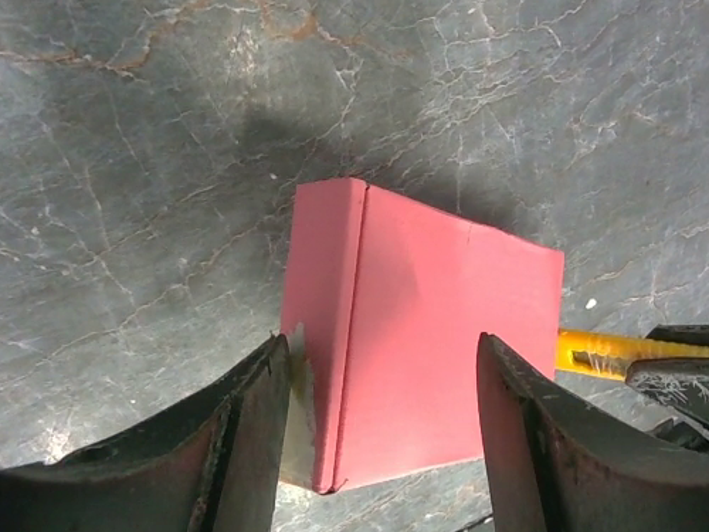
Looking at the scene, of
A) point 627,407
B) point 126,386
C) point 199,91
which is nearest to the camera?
point 199,91

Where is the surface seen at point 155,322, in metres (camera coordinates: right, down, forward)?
(-0.065, 0.019, 0.187)

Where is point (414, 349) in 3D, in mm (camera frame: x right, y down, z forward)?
(18, 25, 162)

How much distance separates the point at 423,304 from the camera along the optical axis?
164mm

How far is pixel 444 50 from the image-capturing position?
18.8 centimetres

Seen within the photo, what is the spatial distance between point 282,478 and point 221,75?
112 mm

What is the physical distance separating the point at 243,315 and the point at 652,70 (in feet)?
0.67

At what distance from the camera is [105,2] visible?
14.2 centimetres

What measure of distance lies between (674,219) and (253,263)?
237 mm

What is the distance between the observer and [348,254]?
0.14 meters

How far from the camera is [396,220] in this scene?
0.15 m

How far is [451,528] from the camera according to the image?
1.112ft

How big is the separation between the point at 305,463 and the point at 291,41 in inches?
4.66

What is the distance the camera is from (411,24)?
0.587 ft

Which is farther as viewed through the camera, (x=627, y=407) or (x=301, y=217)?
(x=627, y=407)

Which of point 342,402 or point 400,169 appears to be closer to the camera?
point 342,402

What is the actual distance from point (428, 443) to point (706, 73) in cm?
22.3

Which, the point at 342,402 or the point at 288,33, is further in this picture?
the point at 288,33

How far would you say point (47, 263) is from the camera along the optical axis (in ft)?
0.54

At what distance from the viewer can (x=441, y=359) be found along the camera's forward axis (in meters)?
0.17

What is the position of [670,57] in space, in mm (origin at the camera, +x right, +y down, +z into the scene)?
(140, -93, 238)

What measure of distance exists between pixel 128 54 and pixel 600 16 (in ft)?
0.56

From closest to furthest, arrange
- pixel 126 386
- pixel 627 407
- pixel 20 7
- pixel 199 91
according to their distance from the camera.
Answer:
pixel 20 7 < pixel 199 91 < pixel 126 386 < pixel 627 407
